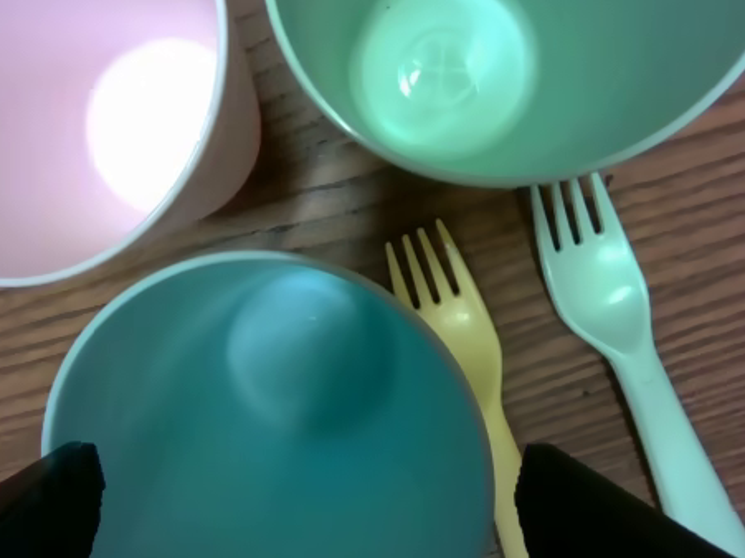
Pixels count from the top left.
Suppose the camera were aimed squarely at the pink cup at x=0, y=118. Which way, left or right, should it pan to center the blue cup at x=271, y=421?
Answer:
right
If the gripper ignored the item closer to the image's top edge, which of the blue cup at x=271, y=421 or the pink cup at x=0, y=118 would it pick?
Answer:
the blue cup
As the camera sees it, on which side, right or left, is the blue cup at x=271, y=421 free to be touched without a sideways swipe also catching the green fork at x=612, y=340?
Answer:
left
Scanning this photo from bottom to top, which of the green cup at x=522, y=66 or the yellow fork at x=468, y=327 do you reach last?
Answer:
the green cup
Using clock directions with 12 straight ahead, is the green cup at x=522, y=66 nearer 9 o'clock or 3 o'clock for someone behind the camera facing the same way?
Answer:
3 o'clock
If the green fork at x=612, y=340 were slid straight up to the top edge of the photo, would it still be in the right half?
Answer:
yes
